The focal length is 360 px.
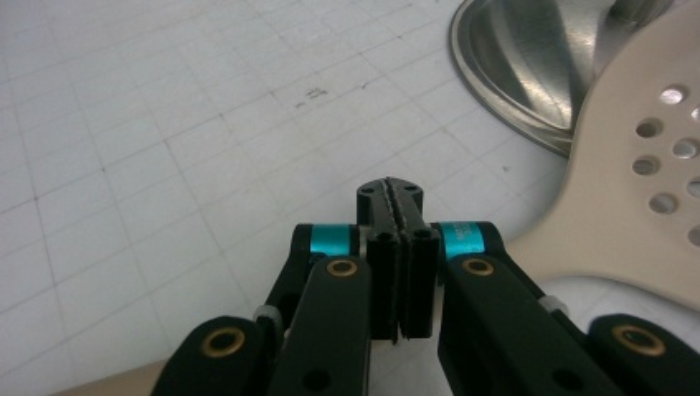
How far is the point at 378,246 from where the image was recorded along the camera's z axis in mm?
71

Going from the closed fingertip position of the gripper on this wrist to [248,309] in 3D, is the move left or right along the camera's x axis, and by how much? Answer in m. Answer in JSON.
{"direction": "left", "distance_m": 0.038}

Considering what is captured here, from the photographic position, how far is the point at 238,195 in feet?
0.42

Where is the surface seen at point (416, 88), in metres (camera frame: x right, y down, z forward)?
(0.029, -0.048, 0.156)

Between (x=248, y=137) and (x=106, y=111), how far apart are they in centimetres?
6.6

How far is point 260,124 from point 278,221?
0.155 ft

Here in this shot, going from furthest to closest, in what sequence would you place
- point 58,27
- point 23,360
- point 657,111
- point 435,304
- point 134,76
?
point 58,27
point 134,76
point 657,111
point 23,360
point 435,304

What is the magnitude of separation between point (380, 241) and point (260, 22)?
0.534 feet

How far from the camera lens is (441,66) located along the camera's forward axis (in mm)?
164

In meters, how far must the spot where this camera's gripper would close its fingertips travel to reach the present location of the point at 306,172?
0.04

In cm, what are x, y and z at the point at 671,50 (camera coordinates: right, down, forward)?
(10.6, -4.9, 11.8)

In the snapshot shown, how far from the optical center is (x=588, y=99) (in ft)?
0.41

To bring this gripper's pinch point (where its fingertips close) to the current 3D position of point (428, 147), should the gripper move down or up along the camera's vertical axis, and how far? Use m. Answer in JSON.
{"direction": "up", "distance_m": 0.026}

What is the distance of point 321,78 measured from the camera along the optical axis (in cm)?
16.1

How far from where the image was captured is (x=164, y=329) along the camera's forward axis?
0.10 m

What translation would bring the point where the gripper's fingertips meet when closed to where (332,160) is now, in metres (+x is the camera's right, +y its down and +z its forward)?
(-0.015, -0.020, 0.022)

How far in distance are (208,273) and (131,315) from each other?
0.080 feet

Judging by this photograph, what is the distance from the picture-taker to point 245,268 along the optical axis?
0.368 feet

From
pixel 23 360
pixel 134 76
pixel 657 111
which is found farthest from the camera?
pixel 134 76

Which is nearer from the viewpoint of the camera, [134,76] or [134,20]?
[134,76]

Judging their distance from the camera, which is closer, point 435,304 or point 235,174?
point 435,304

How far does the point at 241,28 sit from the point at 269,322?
168 millimetres

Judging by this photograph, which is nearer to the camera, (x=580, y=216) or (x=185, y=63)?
(x=580, y=216)

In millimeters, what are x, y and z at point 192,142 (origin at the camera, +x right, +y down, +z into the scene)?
(-62, -22, 141)

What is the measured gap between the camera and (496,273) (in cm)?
6.3

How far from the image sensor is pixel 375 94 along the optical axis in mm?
154
